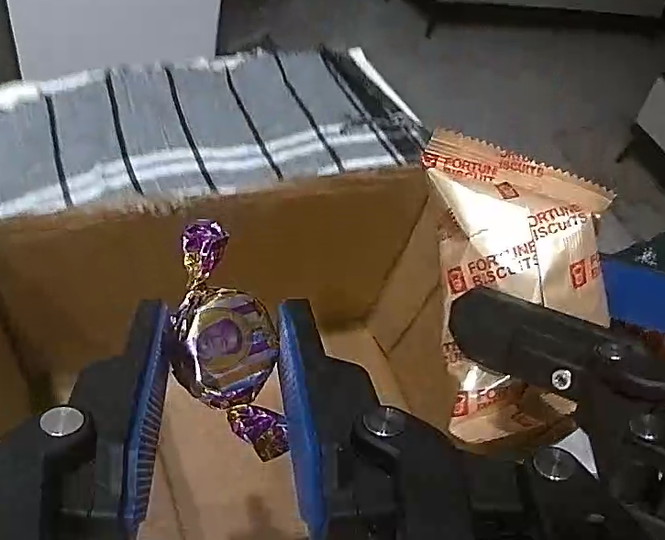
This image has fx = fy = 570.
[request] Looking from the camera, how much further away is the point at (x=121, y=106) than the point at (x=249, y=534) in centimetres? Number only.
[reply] 19.3
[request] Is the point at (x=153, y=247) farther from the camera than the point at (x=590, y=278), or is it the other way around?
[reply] point at (x=153, y=247)
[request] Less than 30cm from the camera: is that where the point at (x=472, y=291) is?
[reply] yep
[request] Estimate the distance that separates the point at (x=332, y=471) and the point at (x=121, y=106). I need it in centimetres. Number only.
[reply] 47.9
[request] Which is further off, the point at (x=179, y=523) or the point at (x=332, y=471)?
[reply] point at (x=179, y=523)
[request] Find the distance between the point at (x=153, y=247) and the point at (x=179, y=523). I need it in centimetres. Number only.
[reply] 15.6
